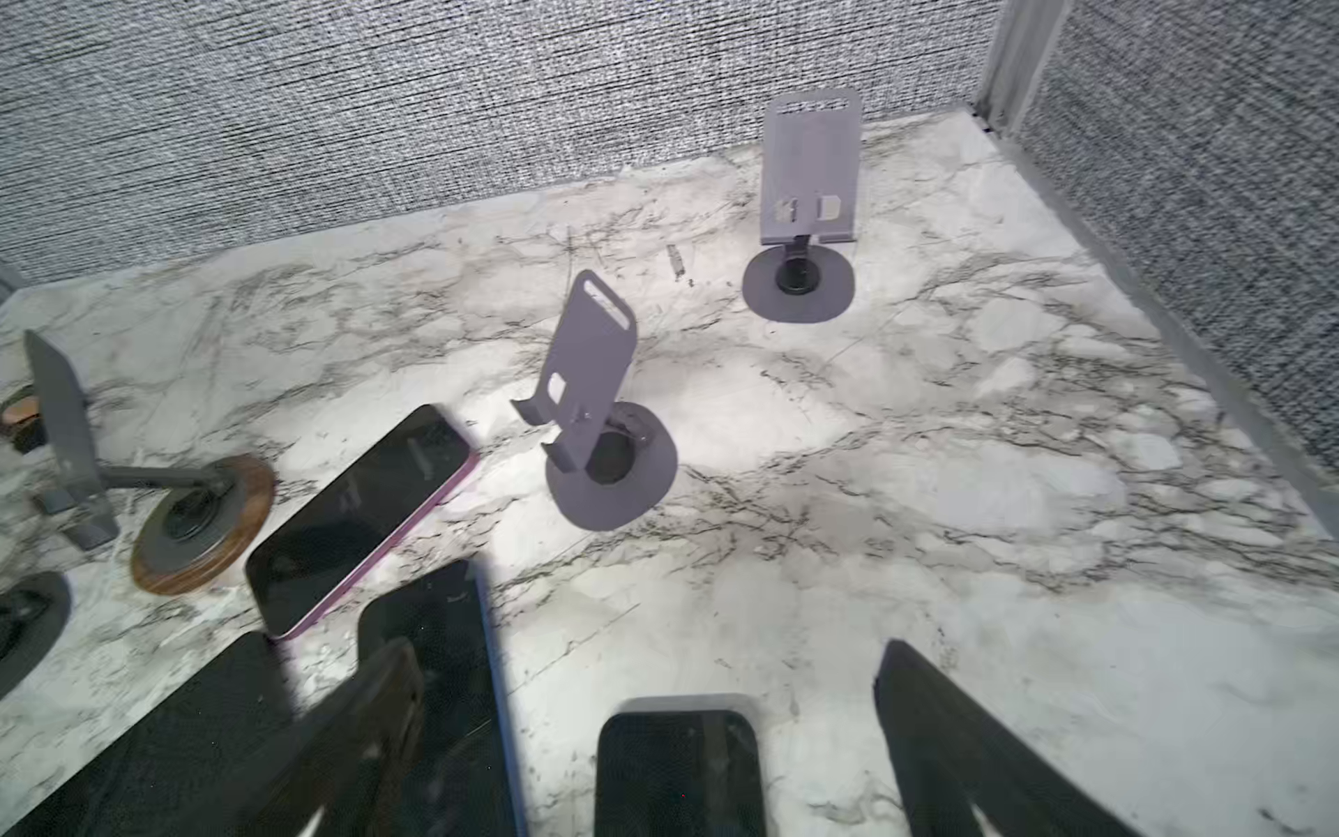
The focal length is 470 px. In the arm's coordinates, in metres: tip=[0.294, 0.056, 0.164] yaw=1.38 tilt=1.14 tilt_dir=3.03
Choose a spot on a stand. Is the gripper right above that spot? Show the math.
Stand: at (611, 466)
Where the gripper would land: (709, 748)
Offset right in the picture ≈ -0.053 m
Offset up in the picture ≈ 0.138 m
Picture right, in the arm's axes = (cos(yaw), sin(yaw)) = (cos(1.38), sin(1.38)) = (0.190, 0.982)
Picture up, in the arm's axes = (-sin(yaw), cos(yaw)) = (-0.982, 0.190)
Move = offset right × picture right + offset up × picture up = -0.053 × (0.190, 0.982) + 0.138 × (-0.982, 0.190) = (-0.146, -0.026) m
Goal = tip + move = (0.294, 0.056) + (-0.146, -0.026) = (0.148, 0.030) m
Distance to move = √((-0.146)² + (-0.026)²) = 0.148 m
Lined up (within 0.02 m)? 0.148 ≥ 0.02, so no
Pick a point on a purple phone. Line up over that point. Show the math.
Purple phone: at (328, 545)
Where the gripper would land: (709, 748)
Offset right in the picture ≈ -0.239 m
Offset up in the picture ≈ 0.102 m
Picture right, in the arm's axes = (cos(yaw), sin(yaw)) = (cos(1.38), sin(1.38)) = (0.190, 0.982)
Picture up, in the arm's axes = (-sin(yaw), cos(yaw)) = (-0.982, 0.190)
Move = offset right × picture right + offset up × picture up = -0.239 × (0.190, 0.982) + 0.102 × (-0.982, 0.190) = (-0.146, -0.215) m
Goal = tip + move = (0.294, 0.056) + (-0.146, -0.215) = (0.148, -0.159) m
Distance to move = √((-0.146)² + (-0.215)²) = 0.260 m
Lined up before the move (within 0.02 m)? 0.260 ≥ 0.02, so no
